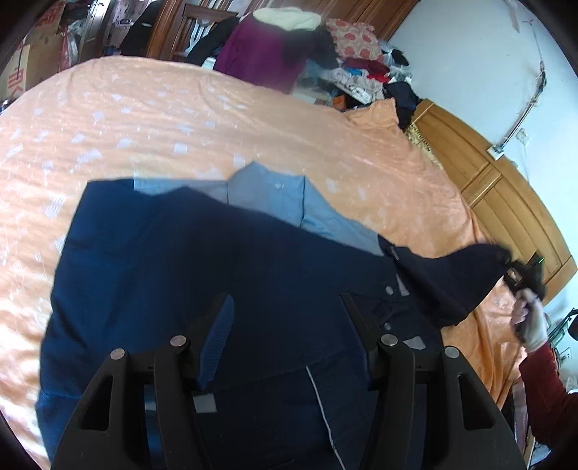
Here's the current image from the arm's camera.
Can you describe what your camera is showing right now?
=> A dark navy garment is spread out on a peach-coloured bed, with a person at the right edge holding up one of its sleeves and a pile of clothes in the background.
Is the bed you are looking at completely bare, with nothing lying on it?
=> No, there is clothing lying on the bed.
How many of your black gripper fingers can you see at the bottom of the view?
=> Two fingers.
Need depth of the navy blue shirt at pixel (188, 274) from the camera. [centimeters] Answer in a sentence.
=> The range from the camera to the navy blue shirt at pixel (188, 274) is 19.4 cm.
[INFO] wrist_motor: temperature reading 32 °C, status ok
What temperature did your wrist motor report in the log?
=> My wrist motor reported 32 °C.
